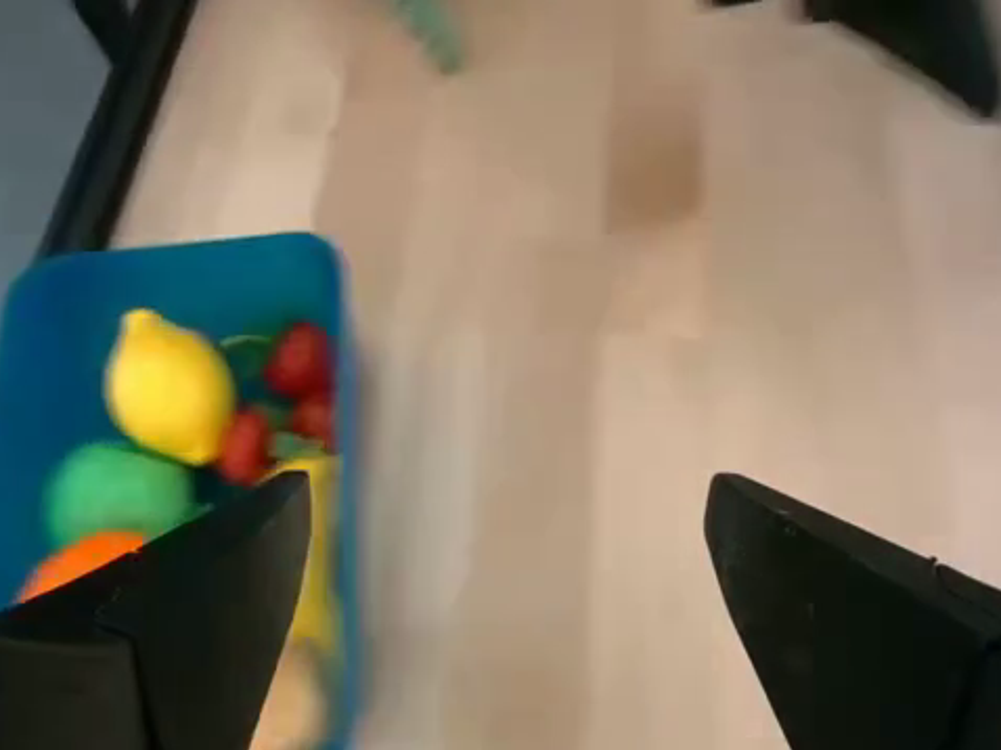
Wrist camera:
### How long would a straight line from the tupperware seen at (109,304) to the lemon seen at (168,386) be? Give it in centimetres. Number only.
5.1

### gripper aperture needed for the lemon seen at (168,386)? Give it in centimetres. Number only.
4.9

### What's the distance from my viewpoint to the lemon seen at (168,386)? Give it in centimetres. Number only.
24.6

